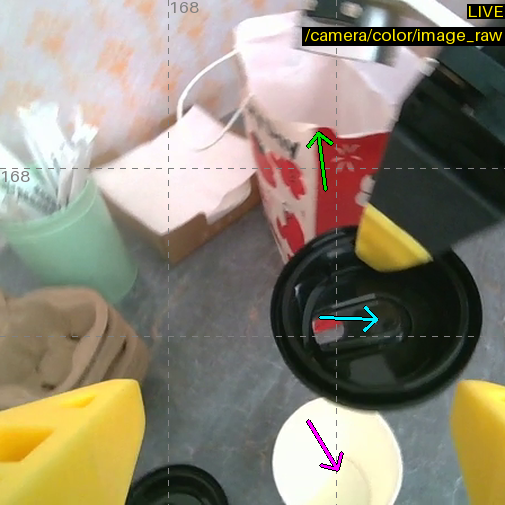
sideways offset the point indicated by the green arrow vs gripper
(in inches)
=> Right by 0.6 inches
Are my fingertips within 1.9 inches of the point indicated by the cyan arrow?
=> No
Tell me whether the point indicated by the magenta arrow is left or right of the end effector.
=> Right
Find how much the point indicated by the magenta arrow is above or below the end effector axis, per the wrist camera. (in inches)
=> Down by 11.2 inches
